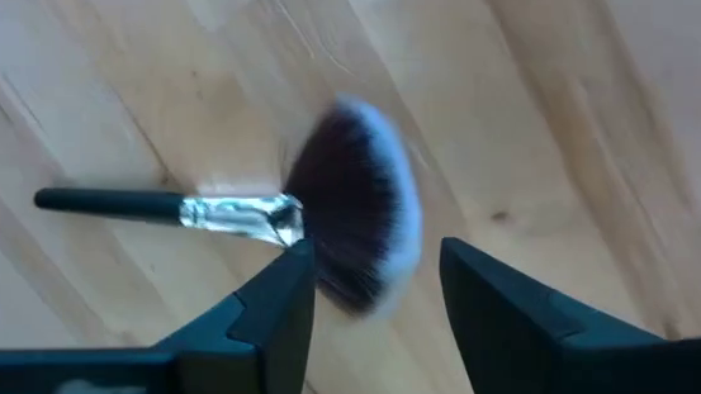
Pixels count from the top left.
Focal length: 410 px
From the viewpoint of this photo, the spot at pixel [140, 326] is 193 millimeters away.
In camera coordinates, the spot at pixel [62, 200] has a depth of 166 millimeters.
The camera sees the spot at pixel [195, 141] at a depth of 145 millimeters.
From where the picture was taken, the spot at pixel [3, 295] is about 210 millimeters away.
Of the spot at pixel [242, 133] and the spot at pixel [335, 20], the one sitting further away is the spot at pixel [242, 133].
The 3D distance between the spot at pixel [140, 326] and the spot at pixel [62, 200] comes to 68 millimeters.
The spot at pixel [535, 392] sits 65 millimeters from the camera.
